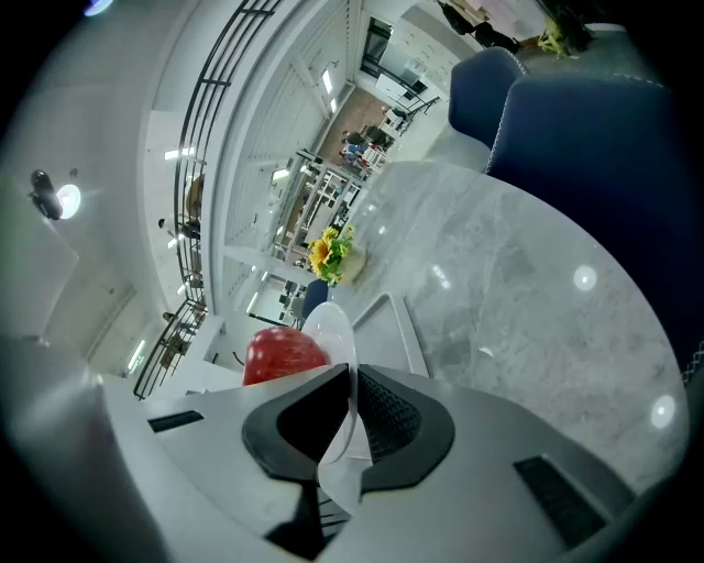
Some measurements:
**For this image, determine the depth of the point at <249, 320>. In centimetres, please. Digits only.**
474.7

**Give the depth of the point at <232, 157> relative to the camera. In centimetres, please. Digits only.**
170.0

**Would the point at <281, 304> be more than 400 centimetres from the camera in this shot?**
Yes.

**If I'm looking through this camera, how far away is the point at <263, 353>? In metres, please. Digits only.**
0.121

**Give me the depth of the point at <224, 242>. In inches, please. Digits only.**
100.5

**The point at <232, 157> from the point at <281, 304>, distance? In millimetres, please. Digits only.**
4623

